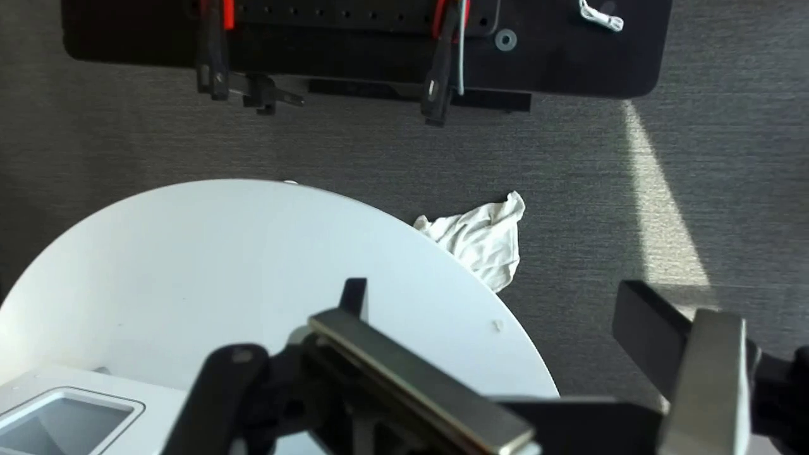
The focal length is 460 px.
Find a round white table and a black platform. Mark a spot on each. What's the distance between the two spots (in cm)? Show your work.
Round white table: at (240, 253), depth ≈ 67.6 cm
Black platform: at (562, 63), depth ≈ 43.3 cm
Difference in the image plane ≈ 43.1 cm
Depth difference = 67.6 − 43.3 = 24.3 cm
Straight-line distance = √(difference in the image plane² + depth difference²) = √(43.1² + 24.3²) = 49.5 cm
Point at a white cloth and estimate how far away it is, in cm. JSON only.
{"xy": [483, 242], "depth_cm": 137.8}
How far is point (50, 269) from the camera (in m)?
0.73
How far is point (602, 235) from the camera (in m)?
1.35
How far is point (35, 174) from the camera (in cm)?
158.7
